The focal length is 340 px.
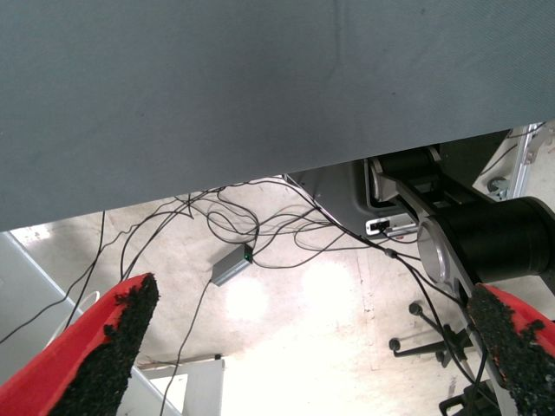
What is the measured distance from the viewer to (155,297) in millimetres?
91

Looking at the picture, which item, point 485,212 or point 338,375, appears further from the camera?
point 338,375

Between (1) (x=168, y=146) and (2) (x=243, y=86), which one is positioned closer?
(2) (x=243, y=86)

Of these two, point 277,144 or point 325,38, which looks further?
point 277,144

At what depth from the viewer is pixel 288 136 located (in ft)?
0.742

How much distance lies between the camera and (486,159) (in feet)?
2.980

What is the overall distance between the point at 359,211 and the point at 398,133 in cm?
77.1

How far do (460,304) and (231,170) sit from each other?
43.1cm

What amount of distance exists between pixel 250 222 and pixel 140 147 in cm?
118.0

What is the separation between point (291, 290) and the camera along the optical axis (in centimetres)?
166.2

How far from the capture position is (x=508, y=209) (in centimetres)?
51.4

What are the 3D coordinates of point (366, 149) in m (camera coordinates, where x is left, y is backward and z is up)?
(-0.058, -0.236, 0.044)

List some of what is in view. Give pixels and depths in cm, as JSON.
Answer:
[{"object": "black stand", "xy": [486, 243], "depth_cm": 49.2}]

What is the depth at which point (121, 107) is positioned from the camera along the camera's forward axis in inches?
8.14

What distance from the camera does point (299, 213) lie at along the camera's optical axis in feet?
4.552

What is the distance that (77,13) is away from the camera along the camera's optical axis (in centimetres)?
17.5

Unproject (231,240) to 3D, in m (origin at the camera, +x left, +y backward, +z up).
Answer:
(0.221, -1.455, -0.125)

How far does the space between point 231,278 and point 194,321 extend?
47.8 cm
